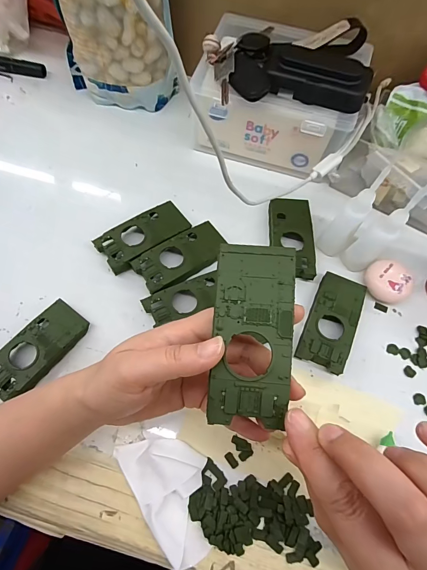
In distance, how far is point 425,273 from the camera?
0.384 m

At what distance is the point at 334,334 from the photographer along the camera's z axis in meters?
0.330

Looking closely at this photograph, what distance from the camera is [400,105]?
400mm

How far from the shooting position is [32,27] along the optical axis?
19.92 inches

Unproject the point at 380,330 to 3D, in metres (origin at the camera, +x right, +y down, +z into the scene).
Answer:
(0.175, 0.051, 0.355)

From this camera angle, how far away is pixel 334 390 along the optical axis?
12.71 inches

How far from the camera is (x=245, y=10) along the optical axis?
426 millimetres

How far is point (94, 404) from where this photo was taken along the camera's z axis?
193 millimetres

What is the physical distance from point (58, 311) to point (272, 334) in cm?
23.6

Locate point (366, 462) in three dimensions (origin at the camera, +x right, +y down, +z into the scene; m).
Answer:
(0.064, 0.075, 0.133)

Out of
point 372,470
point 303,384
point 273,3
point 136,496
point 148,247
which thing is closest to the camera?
point 372,470

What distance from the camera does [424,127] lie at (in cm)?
35.9

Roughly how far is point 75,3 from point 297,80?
253 millimetres

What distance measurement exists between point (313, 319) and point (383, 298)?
0.084 meters

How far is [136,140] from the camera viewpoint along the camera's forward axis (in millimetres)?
455

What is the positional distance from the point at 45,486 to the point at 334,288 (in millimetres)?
338

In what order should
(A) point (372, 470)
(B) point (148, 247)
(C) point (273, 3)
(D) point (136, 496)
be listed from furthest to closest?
(C) point (273, 3) > (B) point (148, 247) > (D) point (136, 496) > (A) point (372, 470)

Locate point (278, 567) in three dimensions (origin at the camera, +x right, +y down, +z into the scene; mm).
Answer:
(55, 238, 253)

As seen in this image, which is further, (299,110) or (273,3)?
(273,3)

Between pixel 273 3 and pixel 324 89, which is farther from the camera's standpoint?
pixel 273 3

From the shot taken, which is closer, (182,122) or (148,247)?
(148,247)

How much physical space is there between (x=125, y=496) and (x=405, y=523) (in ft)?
0.765

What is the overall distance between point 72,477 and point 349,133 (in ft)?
1.425
